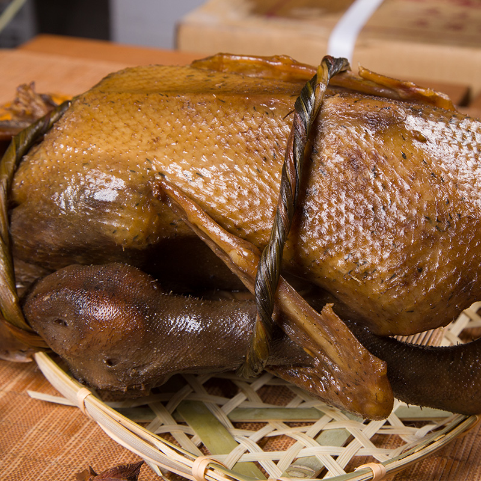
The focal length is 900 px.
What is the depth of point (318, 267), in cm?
62.6
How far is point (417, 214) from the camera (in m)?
0.61
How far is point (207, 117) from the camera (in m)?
0.65
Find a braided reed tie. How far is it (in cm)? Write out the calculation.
Location: (285, 211)
Edges: (247, 375), (326, 55)
Span in pixels = sqrt((326 - 247)^2 + (375 - 55)^2) = 330 px
True span: about 22.0 cm
Depth = focal length * true span / span in pixels = 900 * 22.0 / 330 = 60.0 cm
